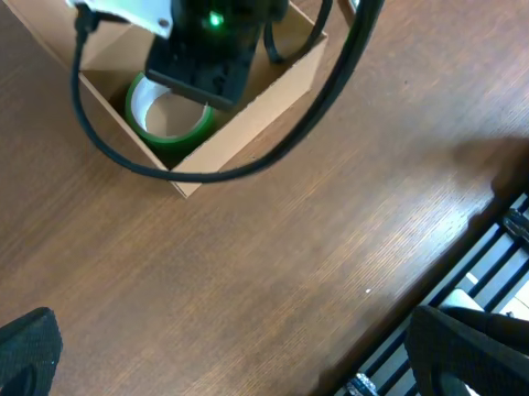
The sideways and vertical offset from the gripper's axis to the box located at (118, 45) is 112 mm to the left and 54 mm up.
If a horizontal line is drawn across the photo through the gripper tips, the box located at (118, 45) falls above it.
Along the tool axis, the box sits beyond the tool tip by 293 mm.
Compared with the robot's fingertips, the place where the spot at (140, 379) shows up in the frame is lower.
